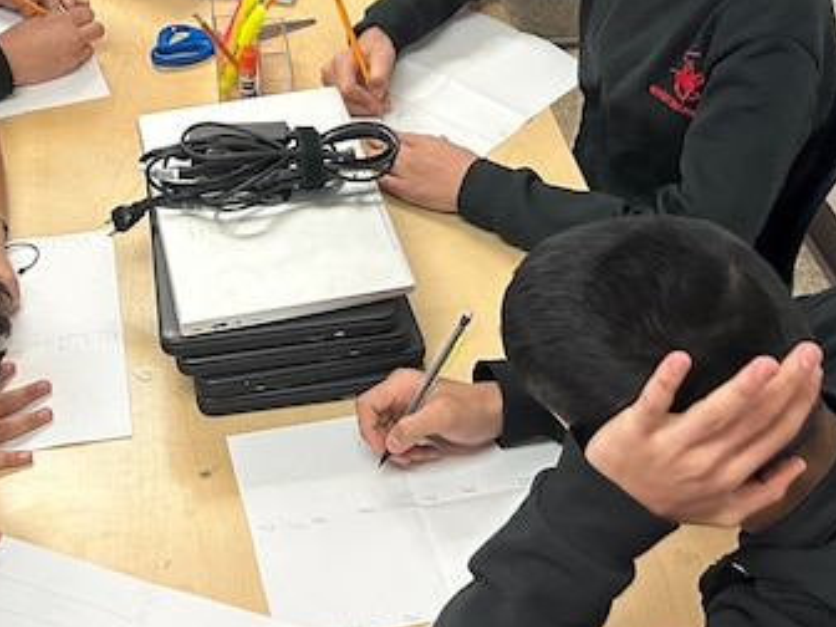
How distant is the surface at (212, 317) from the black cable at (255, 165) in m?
0.17

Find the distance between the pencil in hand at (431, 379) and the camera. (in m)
1.45

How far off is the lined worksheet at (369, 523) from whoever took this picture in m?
1.42

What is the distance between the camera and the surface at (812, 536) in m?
1.23

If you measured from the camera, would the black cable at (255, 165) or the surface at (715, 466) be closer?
surface at (715, 466)

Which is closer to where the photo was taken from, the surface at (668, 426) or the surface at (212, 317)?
surface at (668, 426)

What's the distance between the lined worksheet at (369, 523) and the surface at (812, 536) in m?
0.34

